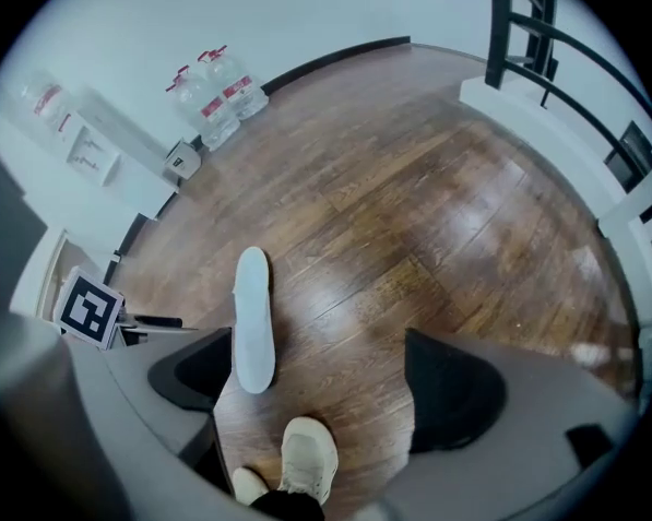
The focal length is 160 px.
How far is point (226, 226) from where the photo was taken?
47.7cm

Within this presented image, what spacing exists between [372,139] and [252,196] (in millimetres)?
405

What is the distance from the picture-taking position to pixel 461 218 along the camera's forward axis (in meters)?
0.276

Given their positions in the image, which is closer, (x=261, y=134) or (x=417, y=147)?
(x=417, y=147)

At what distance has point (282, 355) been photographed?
0.313 metres

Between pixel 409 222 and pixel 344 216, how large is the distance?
0.138 meters

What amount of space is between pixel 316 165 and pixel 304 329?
42.8 cm

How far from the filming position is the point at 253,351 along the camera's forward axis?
32.5cm

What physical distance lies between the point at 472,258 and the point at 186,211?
1032 mm

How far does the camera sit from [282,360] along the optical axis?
30.9 cm

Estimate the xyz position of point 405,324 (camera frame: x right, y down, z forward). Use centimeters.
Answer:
(13.9, 11.3, 26.4)

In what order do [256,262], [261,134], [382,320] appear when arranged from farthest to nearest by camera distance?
[261,134]
[256,262]
[382,320]

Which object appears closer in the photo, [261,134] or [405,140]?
[405,140]

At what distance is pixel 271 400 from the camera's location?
0.949ft

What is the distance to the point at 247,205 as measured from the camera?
1.553ft

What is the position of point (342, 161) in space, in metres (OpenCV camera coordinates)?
(0.046, -0.272, 0.408)

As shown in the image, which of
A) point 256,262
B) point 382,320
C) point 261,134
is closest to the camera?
point 382,320

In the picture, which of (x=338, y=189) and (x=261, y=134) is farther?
(x=261, y=134)

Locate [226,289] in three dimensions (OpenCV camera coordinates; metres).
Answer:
(-0.267, 0.081, 0.402)

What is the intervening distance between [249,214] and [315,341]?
0.392m

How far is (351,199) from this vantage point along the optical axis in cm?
36.6

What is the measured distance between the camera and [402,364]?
24.6 cm

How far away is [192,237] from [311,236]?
20.20 inches
